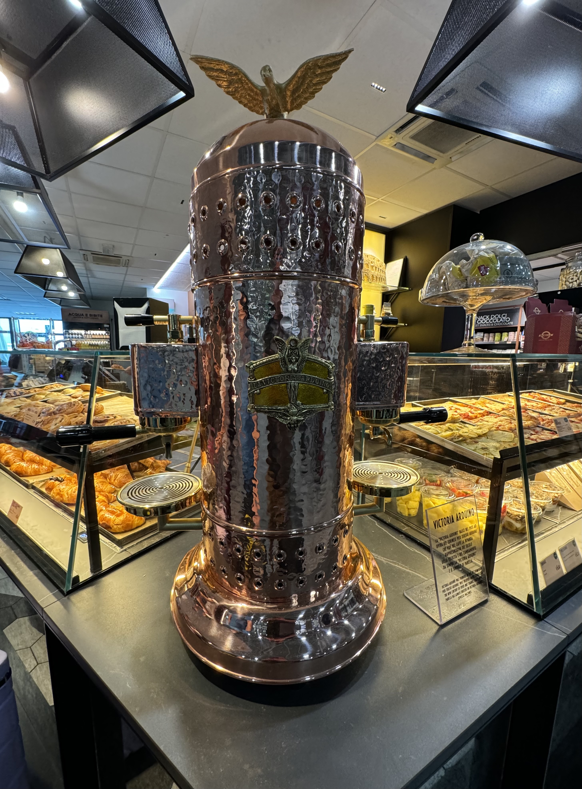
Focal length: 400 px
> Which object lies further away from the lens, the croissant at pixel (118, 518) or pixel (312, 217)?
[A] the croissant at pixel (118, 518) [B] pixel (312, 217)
[A]
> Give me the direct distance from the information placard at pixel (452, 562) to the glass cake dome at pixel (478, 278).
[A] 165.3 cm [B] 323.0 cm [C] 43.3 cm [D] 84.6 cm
[D]
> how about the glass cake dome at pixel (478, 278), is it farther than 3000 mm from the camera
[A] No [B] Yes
[A]
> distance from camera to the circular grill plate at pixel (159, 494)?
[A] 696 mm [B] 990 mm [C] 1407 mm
[A]
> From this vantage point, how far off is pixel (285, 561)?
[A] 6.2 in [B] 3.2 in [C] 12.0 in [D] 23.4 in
[D]
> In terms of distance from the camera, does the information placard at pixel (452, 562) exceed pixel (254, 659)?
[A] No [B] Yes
[B]
